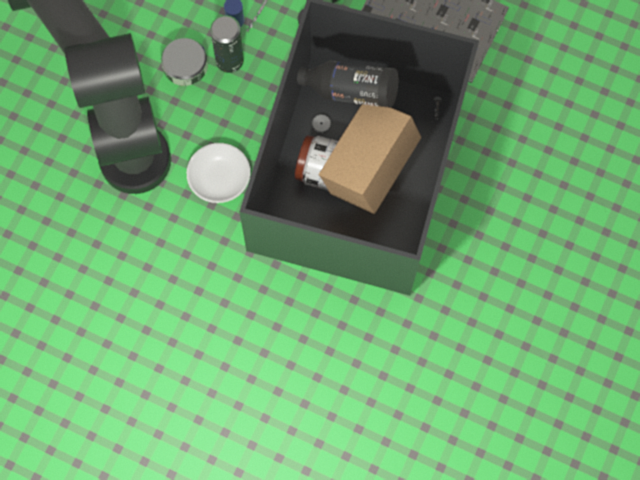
I'm wondering how far the cylinder at (234, 10) is from the bowl at (218, 173). In m, please. 0.30
I'm wondering how far the bottle at (352, 83) is from the can at (227, 44). In m, please. 0.27
I'm wondering how far the surface at (239, 203) is from the surface at (430, 22). In m, please. 0.50
I'm wondering how far the surface at (199, 64) is from the surface at (322, 102). In m, please. 0.24
I'm wondering how far the surface at (208, 191) is from the surface at (514, 248). In m, please. 0.56
What distance separates the cylinder at (234, 10) from the camera in m? 2.32
distance camera the can at (227, 44)
In m, please. 2.23
